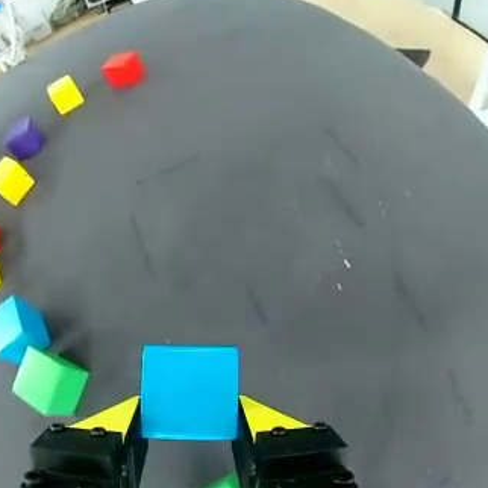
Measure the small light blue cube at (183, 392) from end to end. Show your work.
Real size ≈ 3.0 cm
Opposite edges: (141, 392), (238, 392)
Size in pixels = 238 − 141 = 97 px
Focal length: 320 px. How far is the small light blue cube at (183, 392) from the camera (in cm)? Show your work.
Distance from the camera = focal length × real size / size in pixels = 320 × 3.0 / 97 = 9.9 cm
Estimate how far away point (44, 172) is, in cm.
26.6
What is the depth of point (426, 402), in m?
0.136
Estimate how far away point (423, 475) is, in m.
0.121
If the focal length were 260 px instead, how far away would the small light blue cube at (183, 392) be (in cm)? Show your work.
Distance from the camera = focal length × real size / size in pixels = 260 × 3.0 / 97 = 8.0 cm
